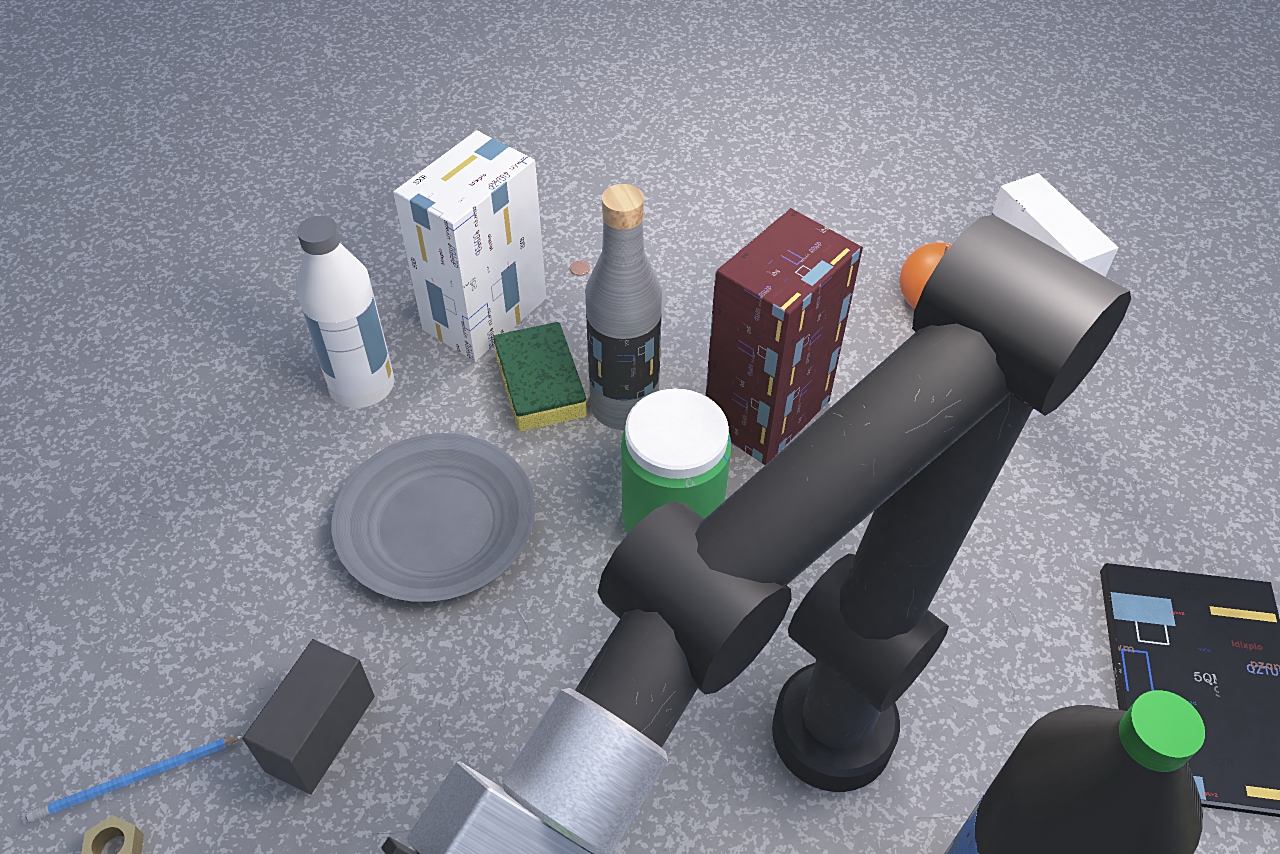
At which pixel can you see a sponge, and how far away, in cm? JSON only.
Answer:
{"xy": [540, 376], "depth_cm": 97.1}

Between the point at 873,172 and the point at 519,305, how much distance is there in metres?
0.417

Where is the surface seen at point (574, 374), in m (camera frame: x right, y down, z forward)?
(-0.056, -0.045, 0.972)

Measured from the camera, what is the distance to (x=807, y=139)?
3.996ft

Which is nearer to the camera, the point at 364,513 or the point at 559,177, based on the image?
the point at 364,513

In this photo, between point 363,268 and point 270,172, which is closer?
point 363,268

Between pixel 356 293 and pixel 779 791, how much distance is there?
19.36 inches

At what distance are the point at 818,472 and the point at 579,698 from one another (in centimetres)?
15.0

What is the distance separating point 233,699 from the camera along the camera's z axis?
2.671ft

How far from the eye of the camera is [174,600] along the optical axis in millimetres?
864

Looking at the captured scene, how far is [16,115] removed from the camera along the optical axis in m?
1.236

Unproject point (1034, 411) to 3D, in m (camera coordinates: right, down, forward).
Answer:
(0.340, -0.013, 0.972)

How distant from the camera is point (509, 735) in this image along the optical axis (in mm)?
798

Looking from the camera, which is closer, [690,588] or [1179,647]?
[690,588]

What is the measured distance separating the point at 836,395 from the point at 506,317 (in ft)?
0.998

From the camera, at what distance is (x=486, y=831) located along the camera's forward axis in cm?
48.3

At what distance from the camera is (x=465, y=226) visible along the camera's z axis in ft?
2.964

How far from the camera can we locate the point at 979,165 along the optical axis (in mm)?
1192
